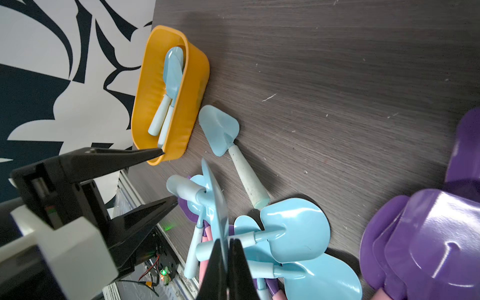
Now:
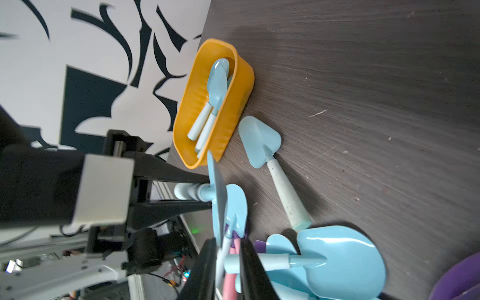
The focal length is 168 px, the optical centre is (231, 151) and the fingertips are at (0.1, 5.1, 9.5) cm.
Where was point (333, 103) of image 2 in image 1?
[281, 87]
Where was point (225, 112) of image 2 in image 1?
[182, 103]
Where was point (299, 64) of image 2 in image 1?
[249, 50]
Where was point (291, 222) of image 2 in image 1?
[252, 202]
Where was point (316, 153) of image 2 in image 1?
[270, 135]
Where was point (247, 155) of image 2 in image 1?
[210, 144]
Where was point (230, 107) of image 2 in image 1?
[187, 98]
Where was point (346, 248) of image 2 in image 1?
[300, 216]
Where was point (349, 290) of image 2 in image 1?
[304, 252]
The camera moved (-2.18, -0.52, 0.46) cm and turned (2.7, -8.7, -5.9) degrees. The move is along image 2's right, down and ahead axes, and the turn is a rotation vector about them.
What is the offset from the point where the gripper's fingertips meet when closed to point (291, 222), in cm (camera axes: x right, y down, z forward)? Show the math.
In image 1: (252, 202)
Lens distortion: small
Corrected for the turn = (252, 202) rotated by (-2.7, 8.7, 5.9) degrees = (273, 216)
Shift in x = 273 − 291 = -18 px
Pixels from centre = 273 − 231 = 42 px
Depth = (focal length × move right − pixels from centre × move ahead) ÷ shift = (168 × (-2.18) − 42 × 0.46) ÷ (-18) = (-366.24 − 19.32) ÷ (-18) = -385.56 ÷ (-18) = 21.4 cm
Right of the camera ≈ 7.7 cm
Down from the camera ≈ 8.5 cm
Offset = (right, down, depth) − fingertips = (7.7, 8.5, 21.4) − (0.1, 5.1, 9.5) = (7.6, 3.4, 11.9) cm
Would closing now pinch that exact spot? no
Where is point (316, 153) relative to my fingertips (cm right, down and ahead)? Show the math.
In image 1: (270, 135)
Lens distortion: small
Corrected for the turn = (270, 135) rotated by (-2.7, 8.7, 5.9) degrees = (299, 148)
Shift in x = 299 − 316 = -17 px
Pixels from centre = 299 − 231 = 68 px
Depth = (focal length × move right − pixels from centre × move ahead) ÷ shift = (168 × (-2.18) − 68 × 0.46) ÷ (-17) = (-366.24 − 31.28) ÷ (-17) = -397.52 ÷ (-17) = 23.4 cm
Right of the camera = (x − centre x) × depth ÷ focal length = (316 − 231) × 23.4 ÷ 168 = 11.8 cm
Down from the camera = (y − centre y) × depth ÷ focal length = (153 − 151) × 23.4 ÷ 168 = 0.3 cm
Offset = (right, down, depth) − fingertips = (11.8, 0.3, 23.4) − (0.1, 5.1, 9.5) = (11.7, -4.8, 13.9) cm
Would closing now pinch that exact spot? no
